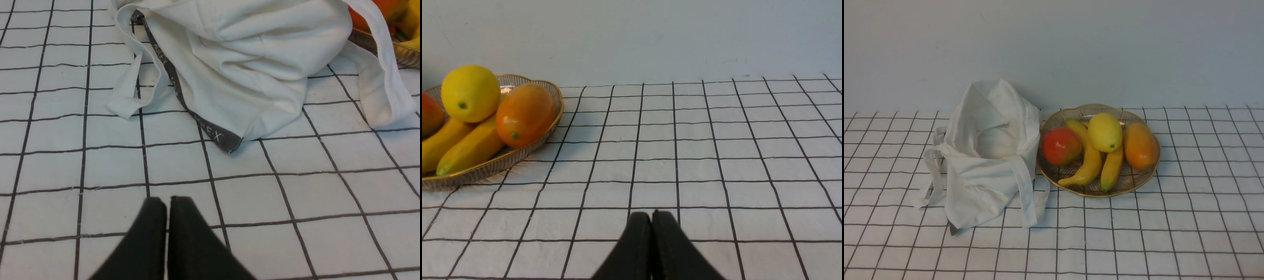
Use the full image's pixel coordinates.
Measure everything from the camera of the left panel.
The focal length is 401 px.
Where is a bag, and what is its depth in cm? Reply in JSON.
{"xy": [252, 51], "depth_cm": 33.5}
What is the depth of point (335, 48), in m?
0.343
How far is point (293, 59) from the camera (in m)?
0.336
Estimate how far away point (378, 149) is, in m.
0.313
